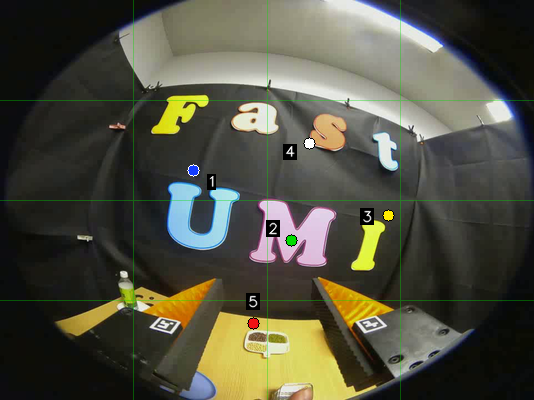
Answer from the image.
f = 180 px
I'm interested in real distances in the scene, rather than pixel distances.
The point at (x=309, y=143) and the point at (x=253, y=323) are 38.0in apart.
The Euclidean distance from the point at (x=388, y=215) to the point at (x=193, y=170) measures 39.3in.
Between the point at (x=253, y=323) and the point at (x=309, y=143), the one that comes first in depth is the point at (x=253, y=323).
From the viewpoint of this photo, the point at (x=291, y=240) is 29.8in away.
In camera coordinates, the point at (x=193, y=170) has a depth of 30.4in.
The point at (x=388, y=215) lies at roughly 31.6in from the camera.
